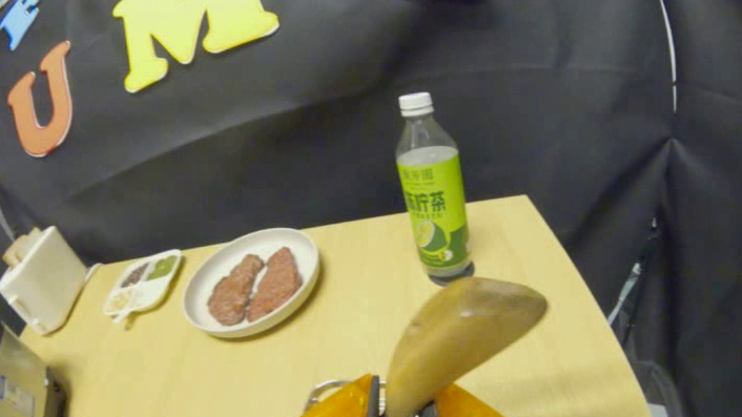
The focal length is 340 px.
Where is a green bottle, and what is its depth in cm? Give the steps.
Pixel: (428, 151)
Opposite edges: (403, 191), (462, 179)
Size in the image = √((462 - 403)² + (191 - 179)²) = 60 px
Real size ≈ 5.8 cm
Depth = focal length × real size / size in the image = 340 × 5.8 / 60 = 32.9 cm
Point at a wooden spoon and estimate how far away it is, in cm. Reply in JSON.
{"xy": [498, 319], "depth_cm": 8.2}
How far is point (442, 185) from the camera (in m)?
0.31
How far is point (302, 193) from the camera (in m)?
0.63
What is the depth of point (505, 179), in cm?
61.2
